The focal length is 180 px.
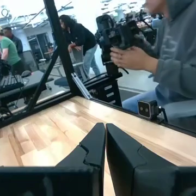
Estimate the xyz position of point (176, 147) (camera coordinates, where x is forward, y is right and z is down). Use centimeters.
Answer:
(36.4, 15.8, 10.0)

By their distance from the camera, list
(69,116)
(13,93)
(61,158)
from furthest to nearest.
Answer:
(13,93), (69,116), (61,158)

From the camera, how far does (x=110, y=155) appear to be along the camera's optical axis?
0.088 m

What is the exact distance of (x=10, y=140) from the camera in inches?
22.52

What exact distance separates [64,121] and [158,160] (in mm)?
585

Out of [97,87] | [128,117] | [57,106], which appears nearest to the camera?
[128,117]

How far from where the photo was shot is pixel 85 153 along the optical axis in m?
0.066

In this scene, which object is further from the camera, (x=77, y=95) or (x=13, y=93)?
(x=13, y=93)

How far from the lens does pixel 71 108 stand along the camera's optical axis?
2.393 ft

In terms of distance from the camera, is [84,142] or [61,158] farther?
[61,158]

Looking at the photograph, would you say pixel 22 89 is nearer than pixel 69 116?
No

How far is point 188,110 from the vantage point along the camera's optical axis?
46.7cm

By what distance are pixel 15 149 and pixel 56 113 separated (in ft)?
0.778

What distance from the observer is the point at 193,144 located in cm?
36.0

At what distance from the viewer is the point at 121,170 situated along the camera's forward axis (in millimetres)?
71

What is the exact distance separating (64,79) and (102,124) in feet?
2.597

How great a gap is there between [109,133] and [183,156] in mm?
305

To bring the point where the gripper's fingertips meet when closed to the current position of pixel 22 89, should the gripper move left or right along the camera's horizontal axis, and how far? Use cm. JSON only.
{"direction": "left", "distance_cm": 51.5}

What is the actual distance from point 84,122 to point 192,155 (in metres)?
0.324

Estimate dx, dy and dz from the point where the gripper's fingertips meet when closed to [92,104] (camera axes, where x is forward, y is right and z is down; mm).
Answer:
(592, -28, 7)

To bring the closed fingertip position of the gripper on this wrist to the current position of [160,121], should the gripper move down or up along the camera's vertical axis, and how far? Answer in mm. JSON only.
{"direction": "down", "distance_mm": 41}

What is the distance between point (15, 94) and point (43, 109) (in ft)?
1.525

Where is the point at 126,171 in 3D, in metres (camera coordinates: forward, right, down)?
(0.065, 0.010, 0.027)

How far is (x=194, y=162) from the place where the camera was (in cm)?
31.6

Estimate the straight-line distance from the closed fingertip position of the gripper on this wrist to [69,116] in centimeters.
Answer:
55.8

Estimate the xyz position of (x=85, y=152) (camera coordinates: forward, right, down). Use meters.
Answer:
(0.068, -0.005, 0.021)

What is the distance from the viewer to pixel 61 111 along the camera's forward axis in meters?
0.720
